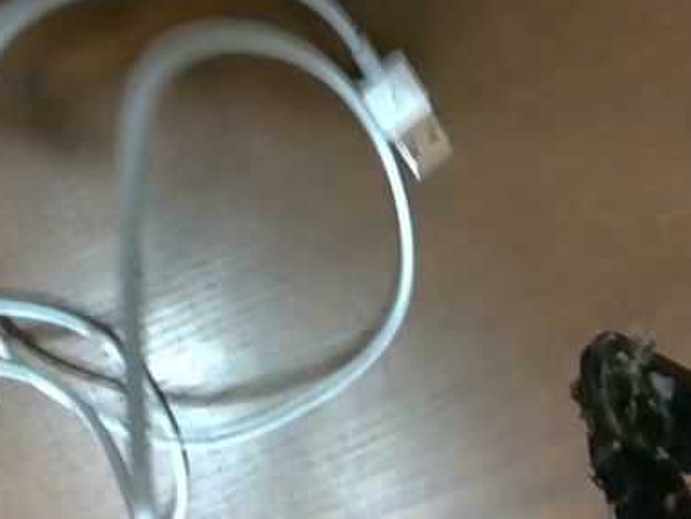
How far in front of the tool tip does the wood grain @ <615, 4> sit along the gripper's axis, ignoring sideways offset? Around 7.6 centimeters to go.
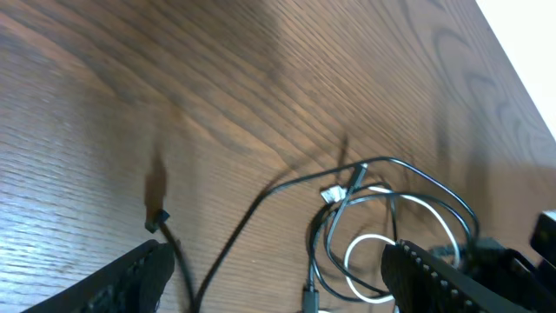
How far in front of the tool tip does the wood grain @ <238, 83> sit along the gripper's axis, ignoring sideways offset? Around 15.5 centimeters to go.
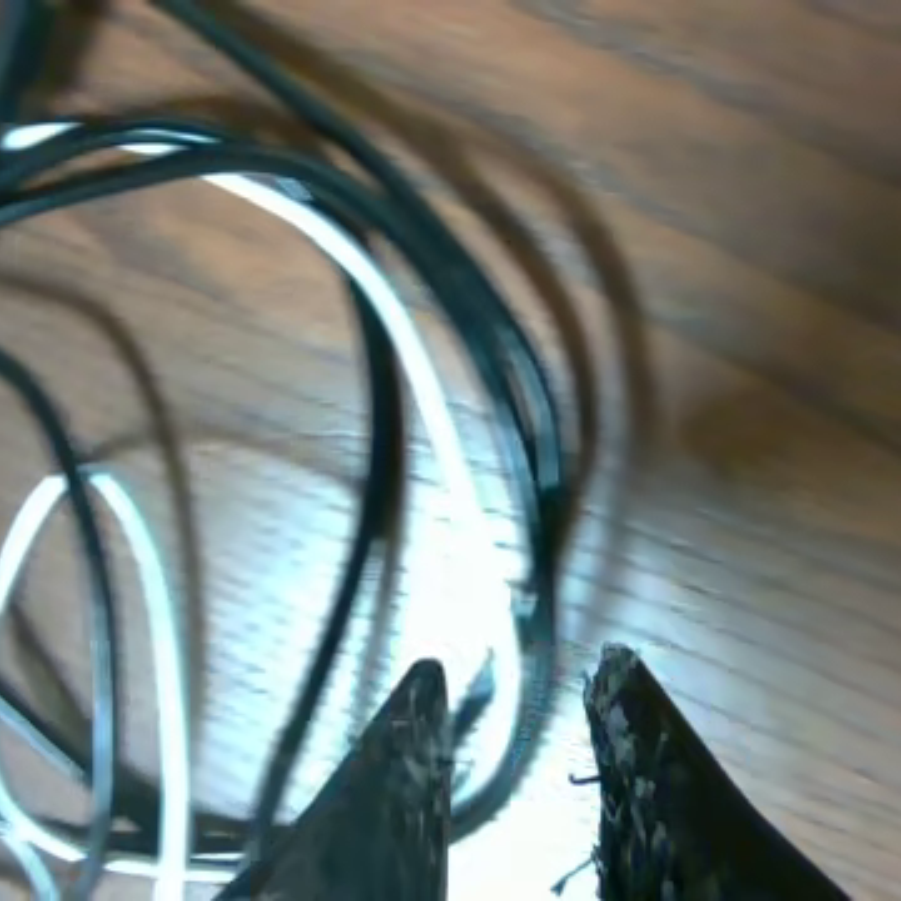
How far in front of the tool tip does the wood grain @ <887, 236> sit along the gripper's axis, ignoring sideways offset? Around 4.3 centimeters to go.
